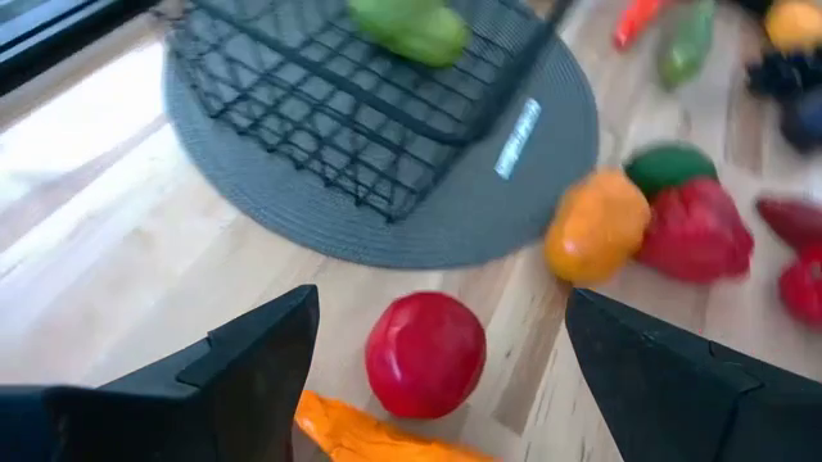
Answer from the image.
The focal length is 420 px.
> If the image is revealed gradually from the bottom up, which of the red pepper located at (695, 231) or the red tomato located at (427, 353) appears first?
the red tomato
> To line the red tomato located at (427, 353) up vertically with the red pepper located at (695, 231) in the picture, must the red tomato located at (427, 353) slide to the left?
no
